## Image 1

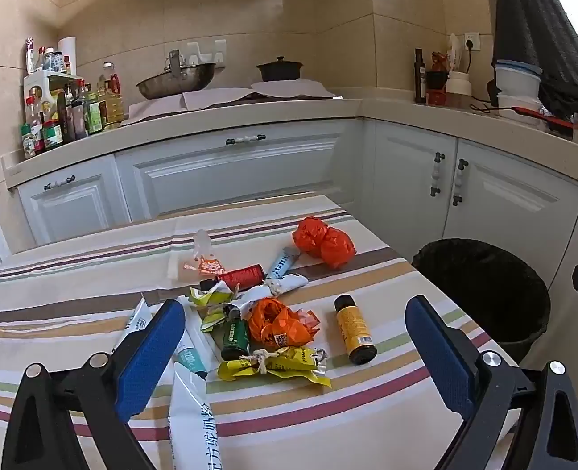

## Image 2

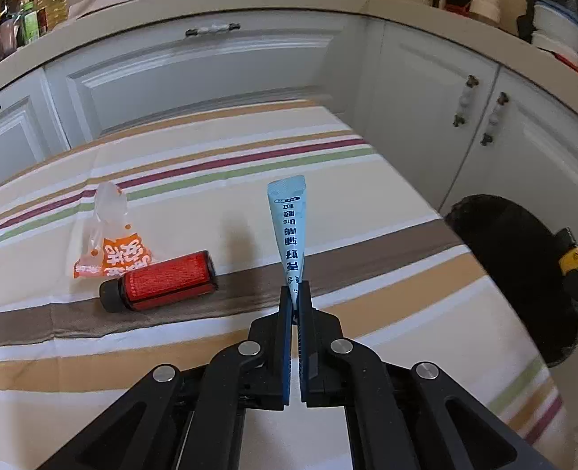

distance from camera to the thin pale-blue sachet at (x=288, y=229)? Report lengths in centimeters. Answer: 13.6 cm
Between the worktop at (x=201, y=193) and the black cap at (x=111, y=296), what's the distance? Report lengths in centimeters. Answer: 11.1 cm
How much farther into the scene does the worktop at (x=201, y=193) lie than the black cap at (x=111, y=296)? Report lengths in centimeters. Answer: 8.3 cm
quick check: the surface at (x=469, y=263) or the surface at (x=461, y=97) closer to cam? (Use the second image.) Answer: the surface at (x=469, y=263)
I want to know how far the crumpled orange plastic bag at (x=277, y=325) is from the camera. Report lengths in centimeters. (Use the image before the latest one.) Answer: 21.4 cm
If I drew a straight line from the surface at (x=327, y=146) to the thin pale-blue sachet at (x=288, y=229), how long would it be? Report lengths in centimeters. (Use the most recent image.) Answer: 16.0 cm
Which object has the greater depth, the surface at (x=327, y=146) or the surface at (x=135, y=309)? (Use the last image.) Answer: the surface at (x=327, y=146)
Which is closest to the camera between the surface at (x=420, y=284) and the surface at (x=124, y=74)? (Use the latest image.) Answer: the surface at (x=420, y=284)
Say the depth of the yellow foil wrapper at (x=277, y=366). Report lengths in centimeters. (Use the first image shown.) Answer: 19.9 cm
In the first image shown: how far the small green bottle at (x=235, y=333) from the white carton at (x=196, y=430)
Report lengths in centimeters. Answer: 9.2 cm
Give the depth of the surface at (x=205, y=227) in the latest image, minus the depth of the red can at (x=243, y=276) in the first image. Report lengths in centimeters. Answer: -10.3 cm
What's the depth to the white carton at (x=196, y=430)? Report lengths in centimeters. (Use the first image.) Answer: 13.9 cm
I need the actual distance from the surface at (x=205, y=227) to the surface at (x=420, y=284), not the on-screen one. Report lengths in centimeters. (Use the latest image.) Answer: 15.1 cm
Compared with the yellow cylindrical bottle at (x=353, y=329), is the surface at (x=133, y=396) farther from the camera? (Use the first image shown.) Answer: no
